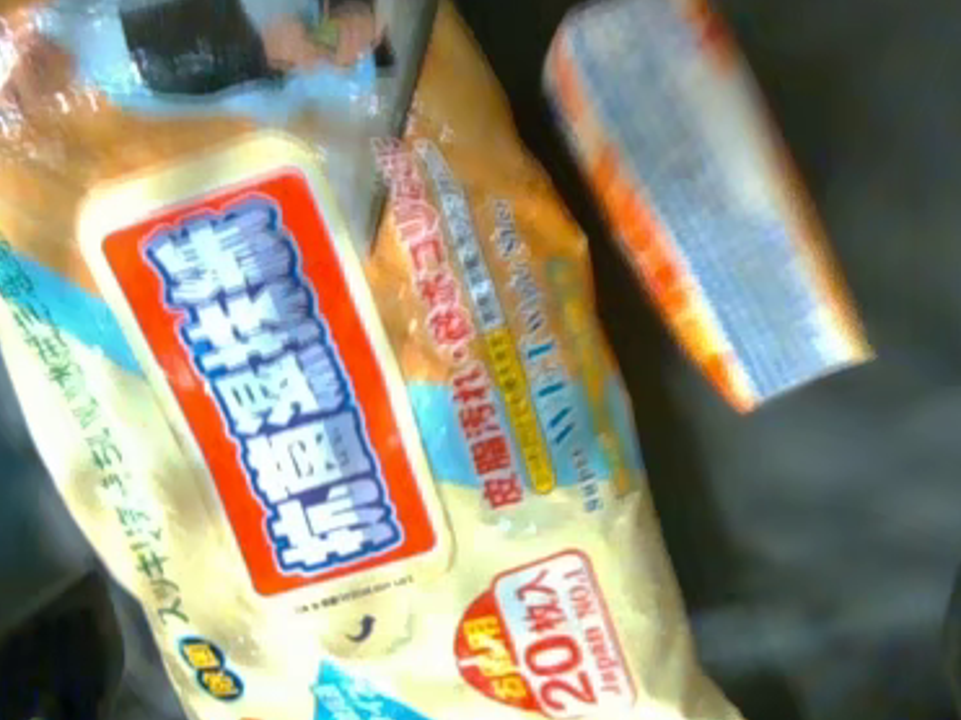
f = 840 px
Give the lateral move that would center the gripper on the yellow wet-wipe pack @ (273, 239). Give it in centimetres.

left: 5.0 centimetres

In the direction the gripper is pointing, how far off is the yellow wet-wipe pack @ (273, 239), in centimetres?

8.0 centimetres

